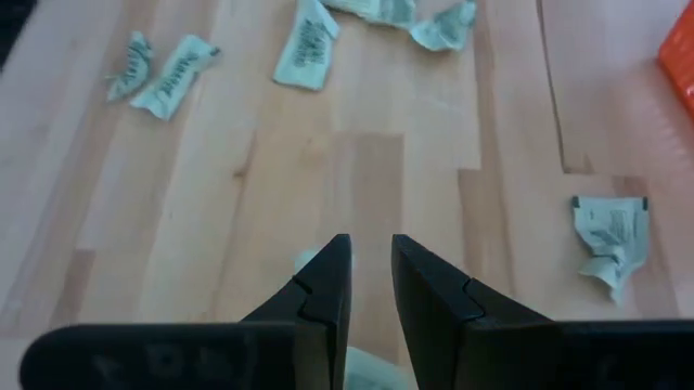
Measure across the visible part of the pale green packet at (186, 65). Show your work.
True size ≈ 5.7 cm
Endpoints: (150, 110), (206, 42)
Apparent size = √((206 − 150)² + (110 − 42)²) = 88 px
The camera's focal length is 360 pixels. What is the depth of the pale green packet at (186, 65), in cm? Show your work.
Distance = focal length × true size / apparent size = 360 × 5.7 / 88 = 23.3 cm
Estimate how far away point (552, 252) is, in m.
0.18
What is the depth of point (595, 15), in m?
0.23
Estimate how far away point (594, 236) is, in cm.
17.4
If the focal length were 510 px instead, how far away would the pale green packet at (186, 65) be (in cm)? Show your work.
Distance = focal length × true size / apparent size = 510 × 5.7 / 88 = 33.0 cm
